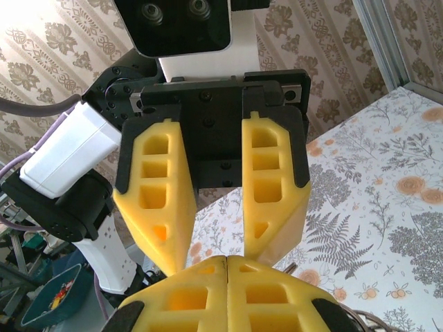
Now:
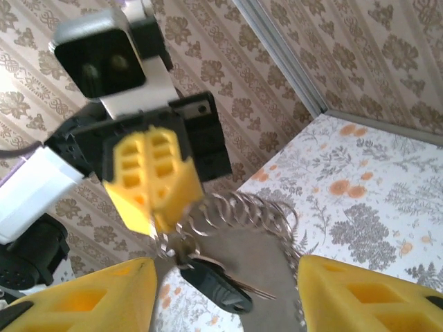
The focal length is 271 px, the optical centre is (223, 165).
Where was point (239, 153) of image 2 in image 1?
hidden
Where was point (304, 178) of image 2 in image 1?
[366, 164]
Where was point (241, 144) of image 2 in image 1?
hidden
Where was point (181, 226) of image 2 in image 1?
moved
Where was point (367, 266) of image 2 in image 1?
[432, 291]
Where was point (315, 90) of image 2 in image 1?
[400, 56]
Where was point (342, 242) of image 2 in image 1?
[404, 253]
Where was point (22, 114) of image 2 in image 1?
[69, 50]
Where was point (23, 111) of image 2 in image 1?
[70, 47]
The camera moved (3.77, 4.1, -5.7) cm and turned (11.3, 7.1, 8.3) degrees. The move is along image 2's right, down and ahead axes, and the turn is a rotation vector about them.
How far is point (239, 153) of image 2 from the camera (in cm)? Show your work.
Match in image 1: hidden, so can't triangulate
Depth ~ 84.1 cm
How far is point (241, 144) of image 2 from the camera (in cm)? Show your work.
Match in image 1: hidden, so can't triangulate
Depth ~ 83.2 cm
